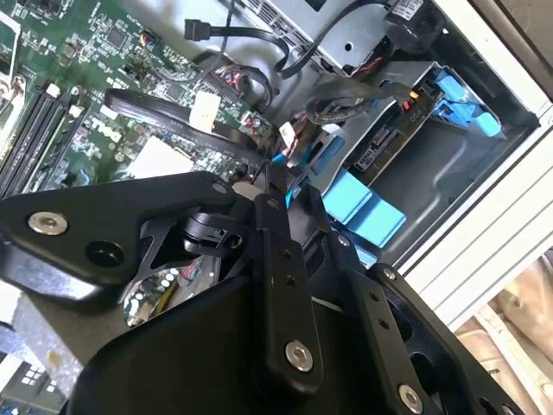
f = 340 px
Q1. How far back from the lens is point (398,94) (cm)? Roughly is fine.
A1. 18 cm

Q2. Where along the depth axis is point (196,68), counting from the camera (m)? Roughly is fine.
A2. 0.29 m

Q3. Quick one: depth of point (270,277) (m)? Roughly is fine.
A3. 0.08 m

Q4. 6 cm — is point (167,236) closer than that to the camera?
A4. nope

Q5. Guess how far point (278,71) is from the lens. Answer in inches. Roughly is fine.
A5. 10 in

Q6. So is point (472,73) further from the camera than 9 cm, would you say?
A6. yep

